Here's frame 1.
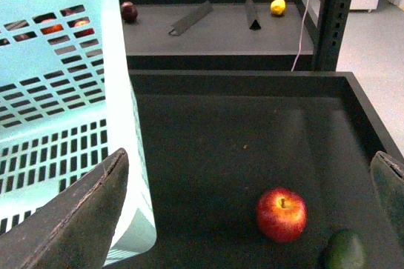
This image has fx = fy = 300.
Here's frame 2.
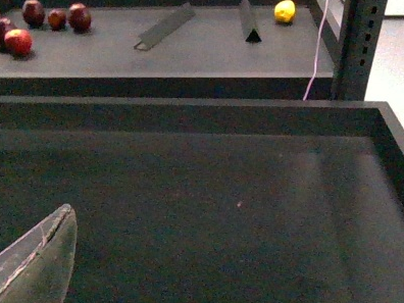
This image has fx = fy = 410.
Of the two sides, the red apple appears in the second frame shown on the left.
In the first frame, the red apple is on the right.
